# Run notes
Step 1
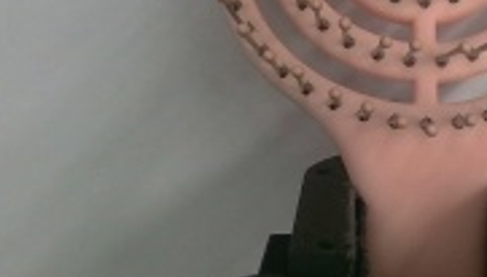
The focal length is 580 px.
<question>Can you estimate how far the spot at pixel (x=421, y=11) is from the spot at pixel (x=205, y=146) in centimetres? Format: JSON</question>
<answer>{"value_cm": 6.3}</answer>
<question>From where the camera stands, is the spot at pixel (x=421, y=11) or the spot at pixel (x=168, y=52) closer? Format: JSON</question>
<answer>{"value": "spot at pixel (x=421, y=11)"}</answer>
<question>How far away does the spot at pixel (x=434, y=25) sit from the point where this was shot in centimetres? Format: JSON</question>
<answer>{"value_cm": 7.9}</answer>
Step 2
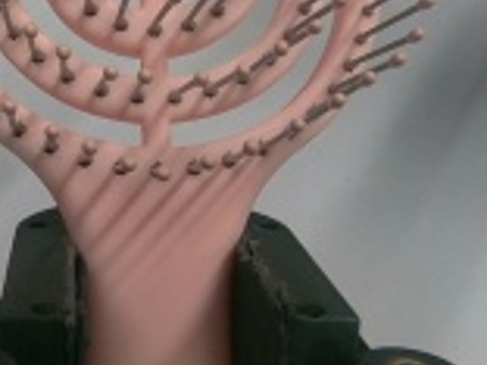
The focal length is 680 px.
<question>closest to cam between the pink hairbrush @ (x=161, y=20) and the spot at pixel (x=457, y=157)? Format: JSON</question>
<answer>{"value": "pink hairbrush @ (x=161, y=20)"}</answer>
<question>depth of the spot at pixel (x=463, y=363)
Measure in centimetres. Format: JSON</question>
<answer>{"value_cm": 20.1}</answer>
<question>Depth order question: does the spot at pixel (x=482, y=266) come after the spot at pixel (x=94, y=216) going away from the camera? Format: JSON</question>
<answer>{"value": true}</answer>
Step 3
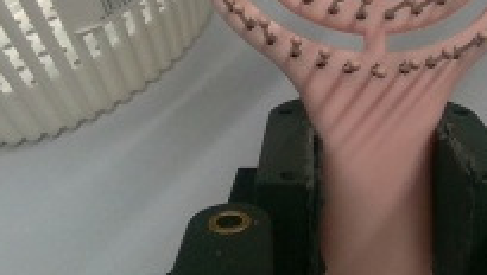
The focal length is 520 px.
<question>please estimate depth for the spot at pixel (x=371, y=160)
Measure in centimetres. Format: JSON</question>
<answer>{"value_cm": 8.1}</answer>
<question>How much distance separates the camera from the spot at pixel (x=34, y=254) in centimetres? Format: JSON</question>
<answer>{"value_cm": 19.0}</answer>
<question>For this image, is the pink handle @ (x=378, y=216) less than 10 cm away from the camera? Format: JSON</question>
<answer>{"value": true}</answer>
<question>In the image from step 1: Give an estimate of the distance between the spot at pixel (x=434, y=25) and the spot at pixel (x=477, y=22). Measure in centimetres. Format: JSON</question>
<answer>{"value_cm": 0.7}</answer>
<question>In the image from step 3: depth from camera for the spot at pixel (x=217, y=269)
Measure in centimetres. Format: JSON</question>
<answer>{"value_cm": 6.4}</answer>
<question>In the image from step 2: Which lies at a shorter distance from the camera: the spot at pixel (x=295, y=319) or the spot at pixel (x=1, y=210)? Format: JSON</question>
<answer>{"value": "spot at pixel (x=295, y=319)"}</answer>
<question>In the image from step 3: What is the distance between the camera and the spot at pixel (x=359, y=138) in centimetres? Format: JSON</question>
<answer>{"value_cm": 8.0}</answer>
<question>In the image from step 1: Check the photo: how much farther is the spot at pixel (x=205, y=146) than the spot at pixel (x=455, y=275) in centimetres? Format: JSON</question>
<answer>{"value_cm": 4.7}</answer>
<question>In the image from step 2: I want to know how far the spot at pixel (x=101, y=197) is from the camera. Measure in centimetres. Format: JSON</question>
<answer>{"value_cm": 8.3}</answer>
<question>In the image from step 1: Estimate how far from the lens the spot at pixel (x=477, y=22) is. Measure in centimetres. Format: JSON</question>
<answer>{"value_cm": 8.0}</answer>
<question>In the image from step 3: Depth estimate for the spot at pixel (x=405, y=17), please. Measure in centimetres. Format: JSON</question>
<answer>{"value_cm": 7.5}</answer>
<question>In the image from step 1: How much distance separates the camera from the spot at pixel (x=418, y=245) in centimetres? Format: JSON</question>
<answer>{"value_cm": 8.3}</answer>
